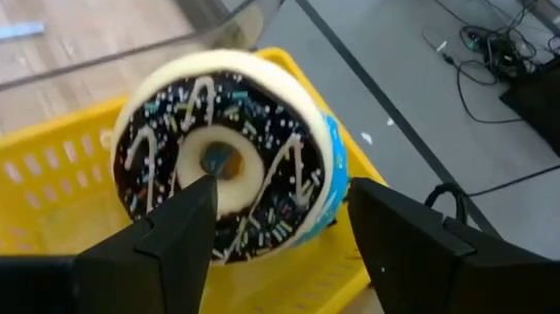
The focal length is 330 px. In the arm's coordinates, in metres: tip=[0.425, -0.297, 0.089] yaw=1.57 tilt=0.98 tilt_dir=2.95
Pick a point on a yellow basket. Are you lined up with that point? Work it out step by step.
Yellow basket: at (11, 201)
Spot straight below the gripper: (281, 187)
Offset right in the image ≈ -0.093 m
Offset up in the image ≈ 0.002 m
Image right, in the arm's axes = (cos(yaw), sin(yaw)) = (cos(1.57), sin(1.57)) = (0.001, 1.000)
Image up, in the arm's axes = (-sin(yaw), cos(yaw)) = (-1.000, 0.001)
Move = offset right × image right + offset up × image up = -0.093 × (0.001, 1.000) + 0.002 × (-1.000, 0.001) = (-0.002, -0.093) m
Goal = tip + move = (0.425, -0.297) + (-0.002, -0.093) = (0.423, -0.390) m
Distance to move = √((-0.002)² + (-0.093)²) = 0.093 m
Lined up (within 0.02 m)? 0.093 ≥ 0.02, so no
